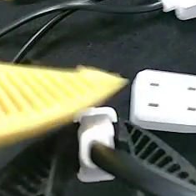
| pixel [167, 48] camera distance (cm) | 24 |
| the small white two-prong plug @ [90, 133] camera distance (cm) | 12 |
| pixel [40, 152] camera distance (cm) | 11 |
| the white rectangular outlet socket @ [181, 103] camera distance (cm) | 21 |
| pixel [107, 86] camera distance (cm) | 11 |
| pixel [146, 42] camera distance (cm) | 24 |
